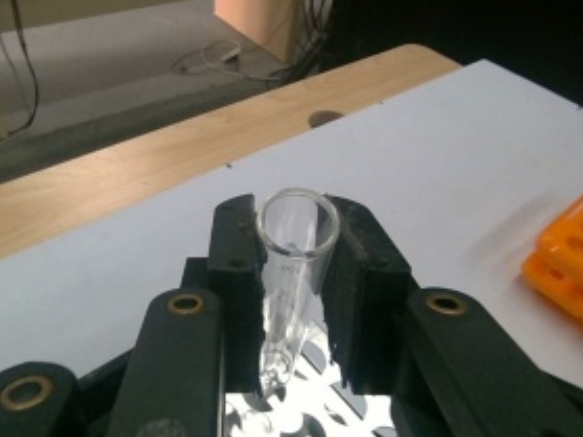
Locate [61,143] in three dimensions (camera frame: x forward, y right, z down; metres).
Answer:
(1.429, -0.760, -0.249)

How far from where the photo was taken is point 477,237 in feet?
1.24

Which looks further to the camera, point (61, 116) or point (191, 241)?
point (61, 116)

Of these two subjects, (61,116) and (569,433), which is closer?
(569,433)

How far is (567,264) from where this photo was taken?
307 mm

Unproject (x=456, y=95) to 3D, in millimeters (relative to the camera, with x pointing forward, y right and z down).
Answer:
(533, 183, -138)

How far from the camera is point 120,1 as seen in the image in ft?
4.51

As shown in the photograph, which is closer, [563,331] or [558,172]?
[563,331]

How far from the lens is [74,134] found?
1.47 metres

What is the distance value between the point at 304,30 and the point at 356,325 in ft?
6.25

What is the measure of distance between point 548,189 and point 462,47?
0.97 meters

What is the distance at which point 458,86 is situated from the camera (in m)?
0.55

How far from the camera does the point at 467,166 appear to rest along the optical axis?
441mm

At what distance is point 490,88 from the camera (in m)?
0.55

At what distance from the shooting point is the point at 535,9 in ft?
3.59

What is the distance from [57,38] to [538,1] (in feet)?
5.93

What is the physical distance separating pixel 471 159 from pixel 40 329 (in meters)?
0.39

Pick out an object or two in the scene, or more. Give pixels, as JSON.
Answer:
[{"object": "glass test tube", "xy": [291, 277]}]
